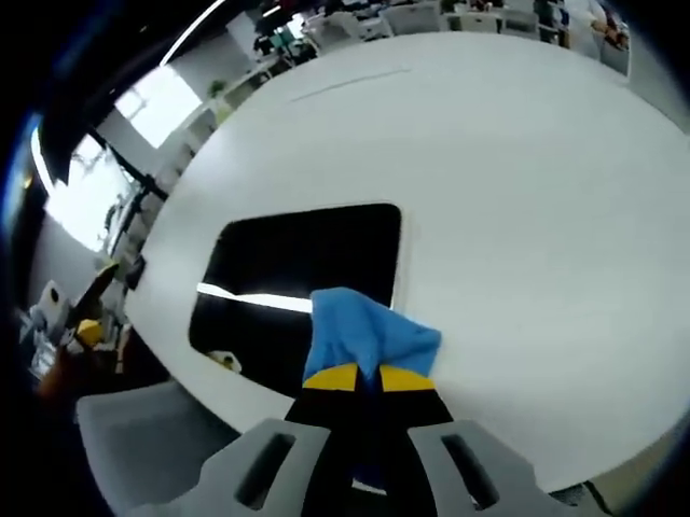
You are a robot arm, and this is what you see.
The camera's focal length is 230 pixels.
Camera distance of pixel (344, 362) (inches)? 4.3 in
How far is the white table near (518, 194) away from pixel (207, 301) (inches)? 12.6 in
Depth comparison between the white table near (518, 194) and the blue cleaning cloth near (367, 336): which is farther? the white table
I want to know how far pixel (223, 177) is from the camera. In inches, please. 14.1 in
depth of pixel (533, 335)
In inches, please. 4.1 in
